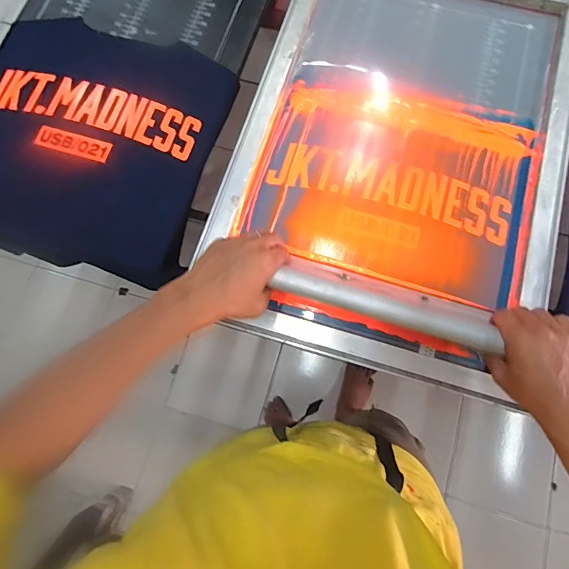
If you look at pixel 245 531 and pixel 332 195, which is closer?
pixel 245 531

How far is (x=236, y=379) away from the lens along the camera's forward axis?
4.395 feet

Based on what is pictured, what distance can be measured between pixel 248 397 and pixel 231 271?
0.96 meters

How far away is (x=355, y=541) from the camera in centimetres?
31.9

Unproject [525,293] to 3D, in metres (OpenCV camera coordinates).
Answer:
(0.317, 0.011, 0.514)

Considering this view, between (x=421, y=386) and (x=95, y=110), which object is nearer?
(x=95, y=110)

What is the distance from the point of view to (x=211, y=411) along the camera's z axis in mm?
1339

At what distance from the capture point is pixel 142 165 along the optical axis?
0.63 m

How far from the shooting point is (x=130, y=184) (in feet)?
2.08

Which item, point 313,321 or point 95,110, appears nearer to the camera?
point 313,321

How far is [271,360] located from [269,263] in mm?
920

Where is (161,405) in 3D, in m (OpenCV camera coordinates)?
(-0.368, 0.360, 1.367)

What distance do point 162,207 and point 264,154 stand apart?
17.2cm

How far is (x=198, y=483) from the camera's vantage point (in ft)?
1.33

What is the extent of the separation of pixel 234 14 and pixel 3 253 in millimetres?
1225

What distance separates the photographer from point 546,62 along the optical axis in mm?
570

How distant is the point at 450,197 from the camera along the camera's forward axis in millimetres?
564

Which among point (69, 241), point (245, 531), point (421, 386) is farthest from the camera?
point (421, 386)

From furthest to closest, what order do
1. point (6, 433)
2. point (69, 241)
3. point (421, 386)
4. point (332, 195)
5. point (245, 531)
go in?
1. point (421, 386)
2. point (69, 241)
3. point (332, 195)
4. point (6, 433)
5. point (245, 531)

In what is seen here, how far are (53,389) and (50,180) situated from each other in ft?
1.28

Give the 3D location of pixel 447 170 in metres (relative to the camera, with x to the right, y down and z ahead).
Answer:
(0.241, -0.168, 0.566)

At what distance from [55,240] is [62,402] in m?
0.34

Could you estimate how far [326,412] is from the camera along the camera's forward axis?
1.29m
